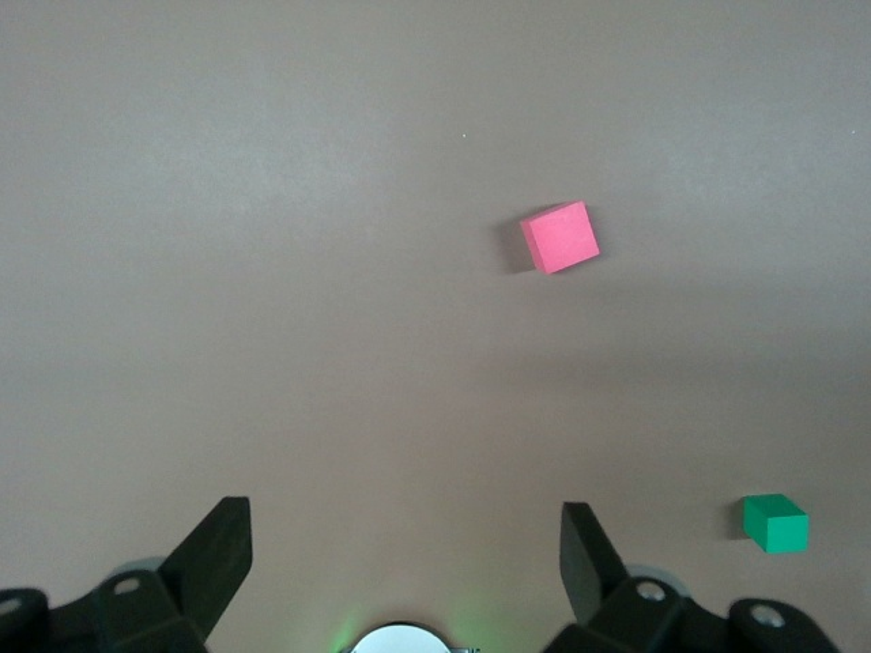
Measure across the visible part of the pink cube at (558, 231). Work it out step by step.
Real size ≈ 6.0 cm
Opposite edges: (551, 210), (570, 264)
Size in the image = √((570 - 551)² + (264 - 210)²) = 57 px
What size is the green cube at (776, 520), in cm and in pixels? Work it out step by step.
Real size ≈ 7.1 cm
Opposite edges: (776, 494), (776, 553)
Size in the image = 553 - 494 = 59 px
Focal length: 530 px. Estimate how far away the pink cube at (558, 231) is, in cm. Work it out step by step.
Depth = focal length × real size / size in the image = 530 × 6.0 / 57 = 55.8 cm
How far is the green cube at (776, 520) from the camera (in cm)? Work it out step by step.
Depth = focal length × real size / size in the image = 530 × 7.1 / 59 = 63.8 cm
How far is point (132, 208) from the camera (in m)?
0.60
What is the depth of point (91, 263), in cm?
61.3
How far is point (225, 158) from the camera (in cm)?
58.8
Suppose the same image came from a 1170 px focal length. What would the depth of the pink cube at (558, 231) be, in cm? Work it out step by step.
Depth = focal length × real size / size in the image = 1170 × 6.0 / 57 = 123.2 cm
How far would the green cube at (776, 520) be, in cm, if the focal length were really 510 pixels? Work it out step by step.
Depth = focal length × real size / size in the image = 510 × 7.1 / 59 = 61.4 cm
